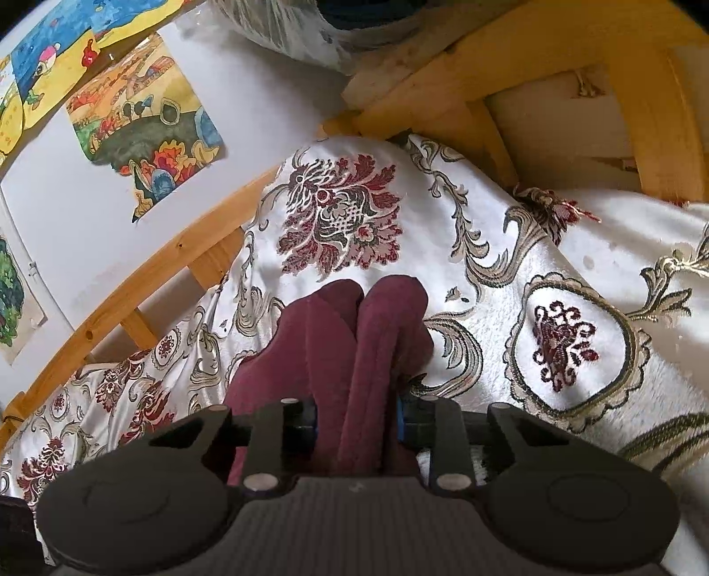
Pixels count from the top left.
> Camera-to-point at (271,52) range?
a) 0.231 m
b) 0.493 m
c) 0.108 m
b
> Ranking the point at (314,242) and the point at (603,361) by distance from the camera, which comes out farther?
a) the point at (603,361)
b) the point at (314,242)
b
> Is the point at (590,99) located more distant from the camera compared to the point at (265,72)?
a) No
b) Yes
a
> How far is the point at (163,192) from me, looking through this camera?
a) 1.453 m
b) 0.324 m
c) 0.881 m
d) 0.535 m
d
